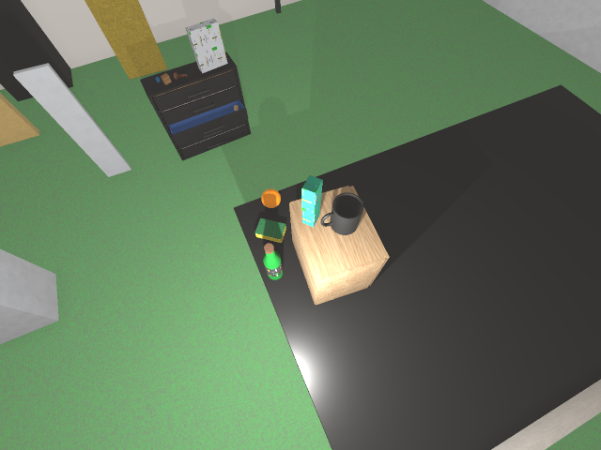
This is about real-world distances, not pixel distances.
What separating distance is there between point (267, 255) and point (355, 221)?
305 mm

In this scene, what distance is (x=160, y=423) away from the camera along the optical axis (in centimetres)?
156.7

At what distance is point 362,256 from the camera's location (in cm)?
85.8

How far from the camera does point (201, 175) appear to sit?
2.337 meters

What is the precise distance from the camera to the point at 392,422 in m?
0.900

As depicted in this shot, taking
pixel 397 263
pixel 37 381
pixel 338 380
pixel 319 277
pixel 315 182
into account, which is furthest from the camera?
pixel 37 381

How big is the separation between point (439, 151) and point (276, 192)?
803mm

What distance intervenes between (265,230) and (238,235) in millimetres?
962

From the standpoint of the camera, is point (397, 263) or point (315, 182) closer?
point (315, 182)

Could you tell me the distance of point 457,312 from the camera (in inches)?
41.38

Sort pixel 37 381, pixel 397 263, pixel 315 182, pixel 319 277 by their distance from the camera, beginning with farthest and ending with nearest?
pixel 37 381 → pixel 397 263 → pixel 319 277 → pixel 315 182

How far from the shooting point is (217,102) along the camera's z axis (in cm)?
213.5

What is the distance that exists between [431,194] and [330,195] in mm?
575

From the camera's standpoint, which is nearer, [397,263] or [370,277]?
[370,277]

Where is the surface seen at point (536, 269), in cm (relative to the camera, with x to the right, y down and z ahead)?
(88.8, 16.8, 112.3)

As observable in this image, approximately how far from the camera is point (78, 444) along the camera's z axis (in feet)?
5.011

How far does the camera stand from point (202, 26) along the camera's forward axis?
1.765 m

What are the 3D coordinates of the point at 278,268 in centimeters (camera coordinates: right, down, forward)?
(-7.6, 15.0, 102.9)

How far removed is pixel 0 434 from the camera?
1.552 meters

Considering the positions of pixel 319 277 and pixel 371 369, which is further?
pixel 371 369

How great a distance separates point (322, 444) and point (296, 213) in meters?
1.301

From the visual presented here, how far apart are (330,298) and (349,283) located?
130mm

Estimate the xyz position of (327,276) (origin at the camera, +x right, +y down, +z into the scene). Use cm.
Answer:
(7.4, 14.2, 83.1)
